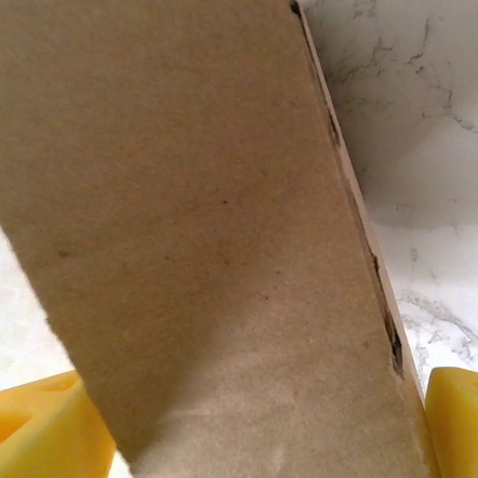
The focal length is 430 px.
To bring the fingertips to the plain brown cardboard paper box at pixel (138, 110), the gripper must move 0.8 in to the left, 2.4 in up and 0.2 in back.
